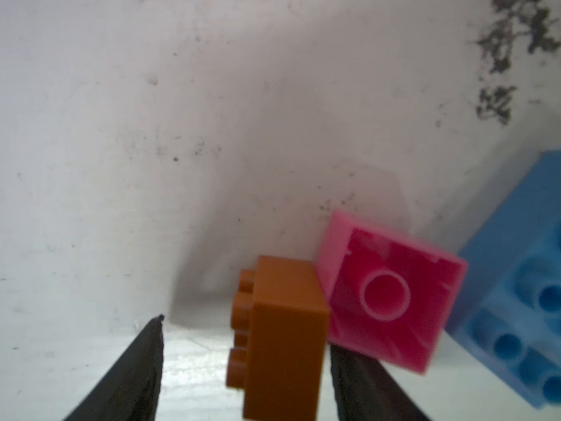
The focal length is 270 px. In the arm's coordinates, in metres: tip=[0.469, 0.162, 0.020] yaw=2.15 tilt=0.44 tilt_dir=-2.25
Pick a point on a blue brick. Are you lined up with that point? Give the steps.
Blue brick: at (540, 312)
Spot straight below the gripper: (244, 330)
Error right in the image ≈ 0.080 m
Error up in the image ≈ 0.018 m
Image right, in the arm's axes = (cos(yaw), sin(yaw)) = (cos(2.15), sin(2.15)) = (-0.547, 0.837)
Image up, in the arm's axes = (-sin(yaw), cos(yaw)) = (-0.837, -0.547)
Move = error right × image right + error up × image up = 0.080 × (-0.547, 0.837) + 0.018 × (-0.837, -0.547) = (-0.059, 0.057) m
Target = tip + move = (0.469, 0.162) + (-0.059, 0.057) = (0.410, 0.219) m
Distance to move = √((-0.059)² + 0.057²) = 0.082 m
Lined up (within 0.02 m)? 0.082 ≥ 0.02, so no
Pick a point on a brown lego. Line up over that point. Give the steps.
Brown lego: at (281, 310)
Spot straight below the gripper: (244, 330)
Error right in the image ≈ 0.013 m
Error up in the image ≈ 0.021 m
Image right, in the arm's axes = (cos(yaw), sin(yaw)) = (cos(2.15), sin(2.15)) = (-0.547, 0.837)
Image up, in the arm's axes = (-sin(yaw), cos(yaw)) = (-0.837, -0.547)
Move = error right × image right + error up × image up = 0.013 × (-0.547, 0.837) + 0.021 × (-0.837, -0.547) = (-0.025, -0.001) m
Target = tip + move = (0.469, 0.162) + (-0.025, -0.001) = (0.444, 0.161) m
Distance to move = √((-0.025)² + (-0.001)²) = 0.025 m
Lined up before the move (within 0.02 m)? 0.025 ≥ 0.02, so no
